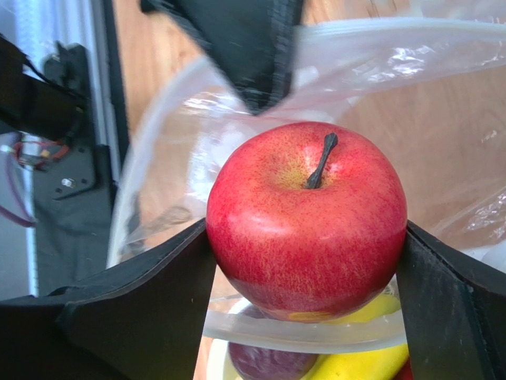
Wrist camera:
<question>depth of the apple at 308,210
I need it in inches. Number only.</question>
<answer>4.2</answer>
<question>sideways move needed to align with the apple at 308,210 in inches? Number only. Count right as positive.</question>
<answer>+0.1</answer>
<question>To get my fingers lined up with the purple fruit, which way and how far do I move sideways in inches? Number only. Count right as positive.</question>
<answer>-1.0</answer>
